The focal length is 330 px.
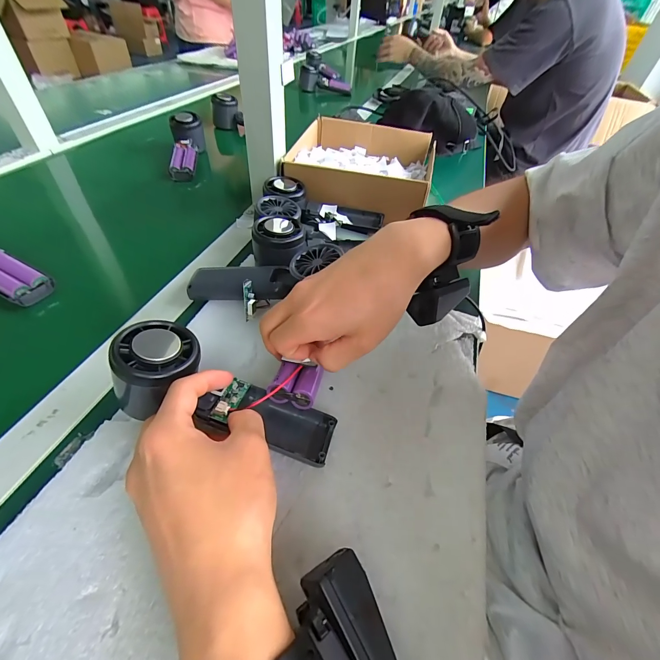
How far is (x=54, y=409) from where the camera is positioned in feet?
0.87

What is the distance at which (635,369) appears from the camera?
0.704ft

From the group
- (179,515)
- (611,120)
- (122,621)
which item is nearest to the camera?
(179,515)

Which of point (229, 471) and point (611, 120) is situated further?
point (611, 120)

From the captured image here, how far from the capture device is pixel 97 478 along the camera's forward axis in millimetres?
225

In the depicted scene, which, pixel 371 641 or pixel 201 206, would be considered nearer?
pixel 371 641

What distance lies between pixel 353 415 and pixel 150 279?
749 mm

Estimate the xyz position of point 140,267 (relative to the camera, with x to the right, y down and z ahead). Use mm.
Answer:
(-456, -149, 797)

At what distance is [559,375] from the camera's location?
1.016 feet

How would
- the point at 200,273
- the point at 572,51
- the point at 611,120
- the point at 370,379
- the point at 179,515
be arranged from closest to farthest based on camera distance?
1. the point at 179,515
2. the point at 370,379
3. the point at 200,273
4. the point at 572,51
5. the point at 611,120

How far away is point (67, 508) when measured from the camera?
21.0 centimetres

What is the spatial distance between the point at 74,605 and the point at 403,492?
20.0cm

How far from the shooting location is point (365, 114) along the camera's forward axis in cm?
73.6

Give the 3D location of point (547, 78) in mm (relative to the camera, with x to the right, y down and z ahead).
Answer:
(649, -753, 993)

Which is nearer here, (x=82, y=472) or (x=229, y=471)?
(x=229, y=471)

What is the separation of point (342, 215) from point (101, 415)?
0.36 m

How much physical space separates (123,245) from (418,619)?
84.3 centimetres

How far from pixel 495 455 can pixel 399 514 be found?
0.701ft

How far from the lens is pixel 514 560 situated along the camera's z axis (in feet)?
0.92

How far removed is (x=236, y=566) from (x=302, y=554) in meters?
0.08

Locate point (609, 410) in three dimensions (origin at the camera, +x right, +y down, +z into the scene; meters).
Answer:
(0.188, 0.054, 0.224)

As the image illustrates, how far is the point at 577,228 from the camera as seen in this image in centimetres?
27.3

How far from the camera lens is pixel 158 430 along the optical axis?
0.17 m
